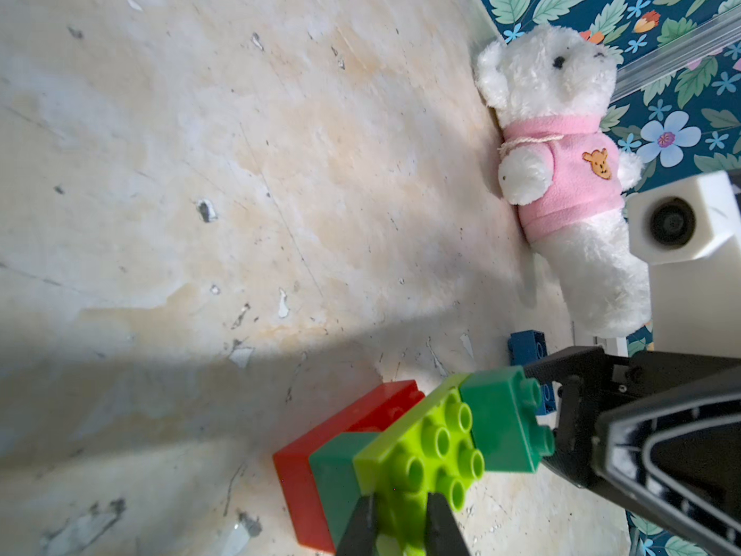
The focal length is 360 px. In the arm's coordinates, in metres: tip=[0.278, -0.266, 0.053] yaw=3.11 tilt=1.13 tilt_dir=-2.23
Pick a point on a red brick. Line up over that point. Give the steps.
Red brick: pixel (300, 471)
Where the gripper would land: (405, 511)
Gap right in the picture ~ -0.013 m
Gap up in the picture ~ 0.009 m
Picture right, in the arm's axes = (cos(yaw), sin(yaw)) = (cos(3.11), sin(3.11)) = (-1.000, 0.032)
Picture up, in the arm's axes = (-sin(yaw), cos(yaw)) = (-0.032, -1.000)
Move = gap right * picture right + gap up * picture up = -0.013 * (-1.000, 0.032) + 0.009 * (-0.032, -1.000) = (0.013, -0.009) m
New position = tip + move = (0.278, -0.266) + (0.013, -0.009) = (0.291, -0.275) m
Distance to move = sqrt(0.013**2 + (-0.009)**2) = 0.016 m
Lined up to begin with (within 0.02 m)? 0.016 < 0.02, so yes
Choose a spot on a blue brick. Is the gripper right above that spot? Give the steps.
Blue brick: pixel (526, 346)
Where the gripper would land: (405, 511)
Gap right in the picture ~ 0.184 m
Gap up in the picture ~ 0.084 m
Picture right, in the arm's axes = (cos(yaw), sin(yaw)) = (cos(3.11), sin(3.11)) = (-1.000, 0.032)
Picture up, in the arm's axes = (-sin(yaw), cos(yaw)) = (-0.032, -1.000)
Move = gap right * picture right + gap up * picture up = 0.184 * (-1.000, 0.032) + 0.084 * (-0.032, -1.000) = (-0.187, -0.078) m
New position = tip + move = (0.278, -0.266) + (-0.187, -0.078) = (0.091, -0.344) m
Distance to move = sqrt((-0.187)**2 + (-0.078)**2) = 0.203 m
Lined up (within 0.02 m)? 0.203 >= 0.02, so no
